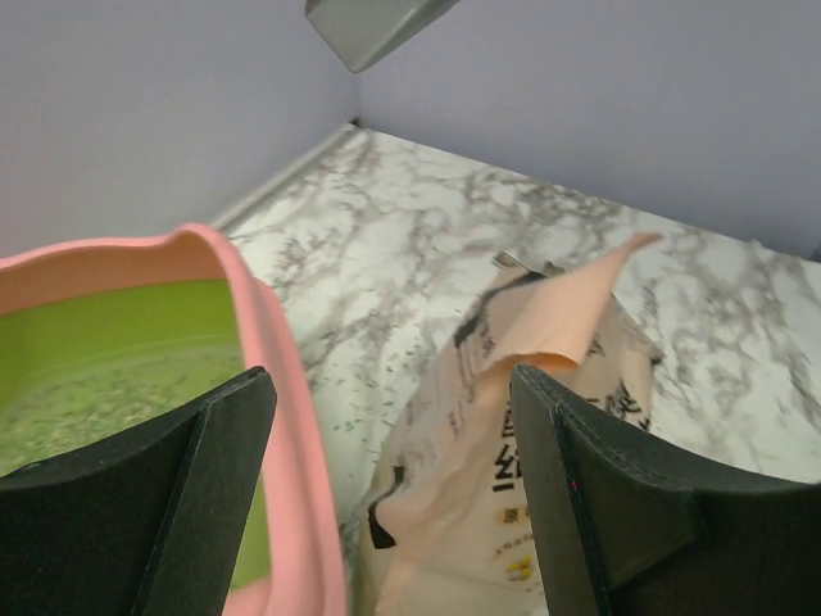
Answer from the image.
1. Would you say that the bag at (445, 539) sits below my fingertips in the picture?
Yes.
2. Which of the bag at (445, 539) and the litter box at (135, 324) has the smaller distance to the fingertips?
The bag.
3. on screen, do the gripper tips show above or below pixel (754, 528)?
Above.
